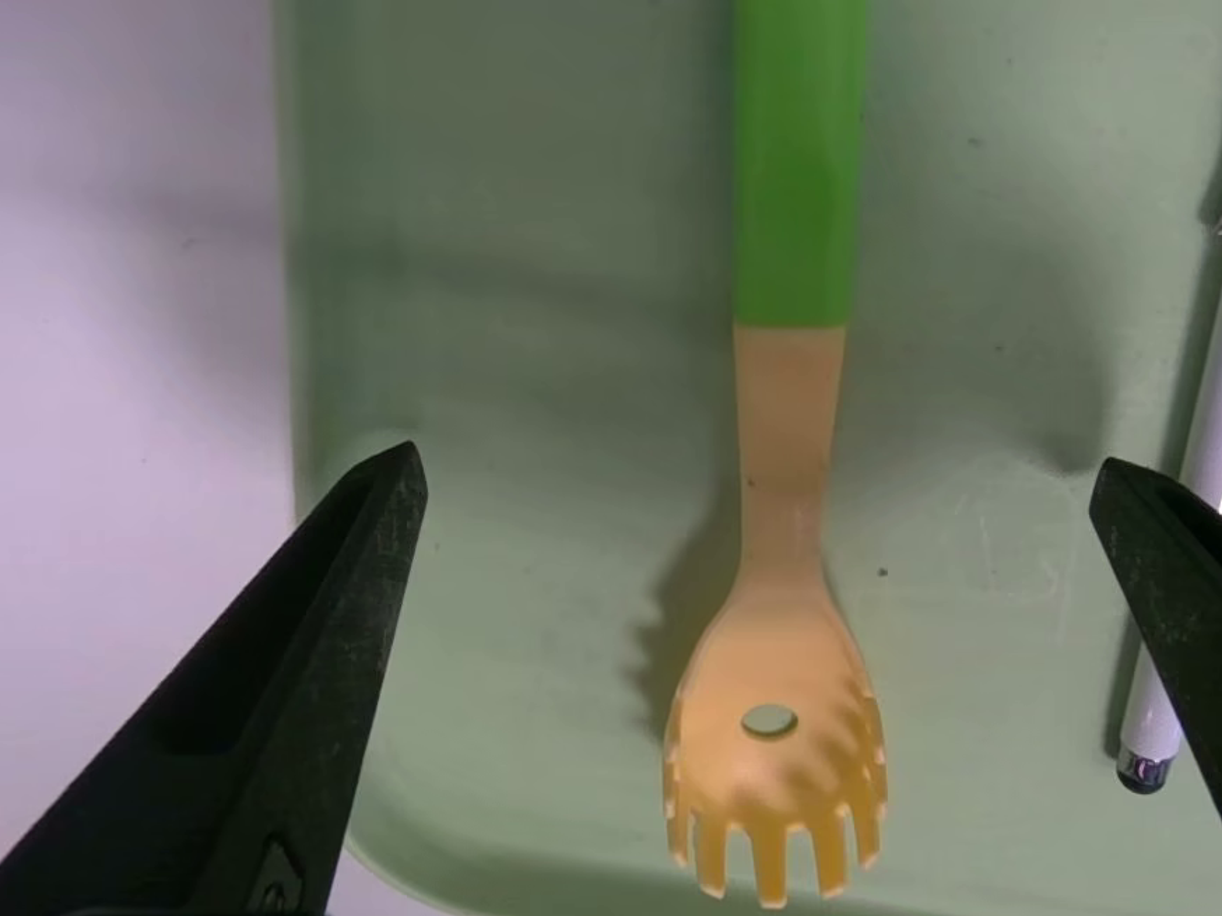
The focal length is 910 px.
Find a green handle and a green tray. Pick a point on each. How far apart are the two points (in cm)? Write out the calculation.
Green handle: at (789, 211), depth ≈ 10.5 cm
Green tray: at (509, 127), depth ≈ 11.4 cm
Difference across the image ≈ 3.7 cm
Depth difference = 11.4 − 10.5 = 0.9 cm
Straight-line distance = √(difference across the image² + depth difference²) = √(3.7² + 0.9²) = 3.8 cm
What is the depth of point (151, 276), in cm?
12.7
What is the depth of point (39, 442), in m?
0.141
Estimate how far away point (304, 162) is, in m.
0.118
